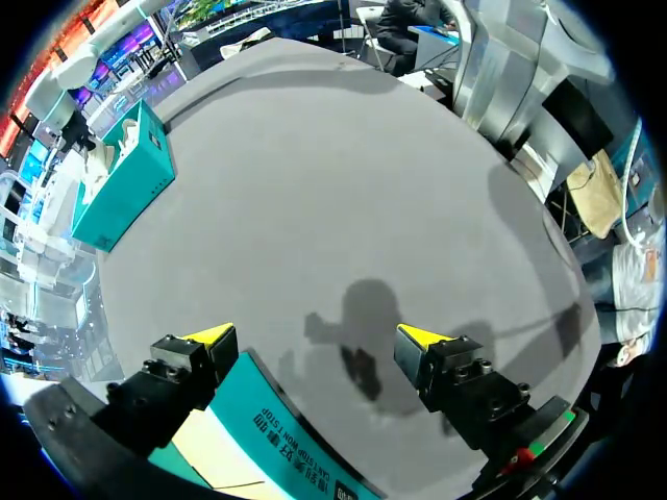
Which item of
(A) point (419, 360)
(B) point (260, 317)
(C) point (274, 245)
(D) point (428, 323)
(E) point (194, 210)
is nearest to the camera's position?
(A) point (419, 360)

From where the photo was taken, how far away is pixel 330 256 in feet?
1.026

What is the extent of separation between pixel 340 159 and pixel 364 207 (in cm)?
10.3

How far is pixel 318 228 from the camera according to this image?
0.327 metres

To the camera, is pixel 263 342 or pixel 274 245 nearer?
pixel 263 342

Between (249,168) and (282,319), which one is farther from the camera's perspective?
(249,168)

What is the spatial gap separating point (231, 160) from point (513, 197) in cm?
56.6

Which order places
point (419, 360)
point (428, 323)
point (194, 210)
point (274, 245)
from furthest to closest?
point (194, 210)
point (274, 245)
point (428, 323)
point (419, 360)

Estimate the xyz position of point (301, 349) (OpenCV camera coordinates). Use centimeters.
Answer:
(-3.4, 13.6, 27.8)

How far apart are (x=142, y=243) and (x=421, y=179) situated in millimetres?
580

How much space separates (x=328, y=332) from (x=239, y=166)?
340mm

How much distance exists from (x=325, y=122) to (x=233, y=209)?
9.85 inches

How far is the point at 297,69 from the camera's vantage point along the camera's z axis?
0.488 meters

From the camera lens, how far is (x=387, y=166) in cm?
34.8

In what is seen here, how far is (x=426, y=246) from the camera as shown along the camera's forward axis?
0.301 m

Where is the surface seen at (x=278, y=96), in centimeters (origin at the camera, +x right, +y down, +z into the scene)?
(-12.0, -38.3, 44.6)

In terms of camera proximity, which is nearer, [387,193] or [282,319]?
[282,319]

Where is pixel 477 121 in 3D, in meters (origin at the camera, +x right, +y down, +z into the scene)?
(0.533, -0.453, 0.543)

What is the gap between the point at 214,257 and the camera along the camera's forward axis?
33.2 centimetres

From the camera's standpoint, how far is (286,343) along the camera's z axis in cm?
28.3

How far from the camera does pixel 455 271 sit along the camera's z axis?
0.285m

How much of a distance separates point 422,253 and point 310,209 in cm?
18.2

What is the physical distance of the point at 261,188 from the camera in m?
0.362
